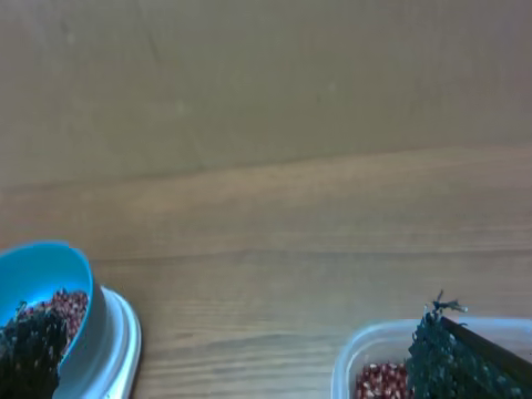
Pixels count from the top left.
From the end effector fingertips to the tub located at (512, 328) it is 0.225 m.
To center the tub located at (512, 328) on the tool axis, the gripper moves 0.173 m to the right and 0.101 m down.
